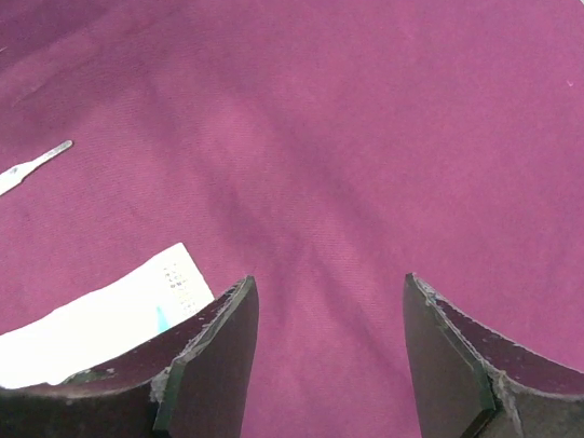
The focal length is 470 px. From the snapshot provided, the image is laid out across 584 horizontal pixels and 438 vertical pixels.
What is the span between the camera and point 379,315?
0.280 metres

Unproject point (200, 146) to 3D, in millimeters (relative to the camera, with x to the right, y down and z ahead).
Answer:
(-54, -44, 289)

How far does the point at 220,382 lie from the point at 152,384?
34 mm

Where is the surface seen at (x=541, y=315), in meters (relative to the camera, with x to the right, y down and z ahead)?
(0.167, 0.065, 0.296)

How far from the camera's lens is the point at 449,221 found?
0.302 meters

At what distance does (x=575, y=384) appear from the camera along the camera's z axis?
0.063 m

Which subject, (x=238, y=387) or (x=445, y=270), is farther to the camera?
(x=445, y=270)

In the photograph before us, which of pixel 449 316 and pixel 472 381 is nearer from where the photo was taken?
pixel 472 381

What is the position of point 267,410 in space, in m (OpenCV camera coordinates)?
(-0.013, 0.107, 0.259)

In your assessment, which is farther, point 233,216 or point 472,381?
point 233,216

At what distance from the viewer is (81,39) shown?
292 millimetres

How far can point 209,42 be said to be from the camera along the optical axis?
304 mm

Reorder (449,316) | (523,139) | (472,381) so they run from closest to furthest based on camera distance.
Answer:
(472,381), (449,316), (523,139)

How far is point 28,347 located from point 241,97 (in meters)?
0.183

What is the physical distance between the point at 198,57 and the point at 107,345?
179 millimetres

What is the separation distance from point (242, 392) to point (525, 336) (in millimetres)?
237

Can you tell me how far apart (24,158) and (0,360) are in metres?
0.109

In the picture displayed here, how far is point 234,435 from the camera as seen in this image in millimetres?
116

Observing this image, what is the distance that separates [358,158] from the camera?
302 mm

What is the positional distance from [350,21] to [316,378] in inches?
9.33

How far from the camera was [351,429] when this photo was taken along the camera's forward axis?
0.262m

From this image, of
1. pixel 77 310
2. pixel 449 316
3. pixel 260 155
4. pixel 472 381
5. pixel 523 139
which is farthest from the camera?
pixel 523 139

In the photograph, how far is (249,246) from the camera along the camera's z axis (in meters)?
0.279
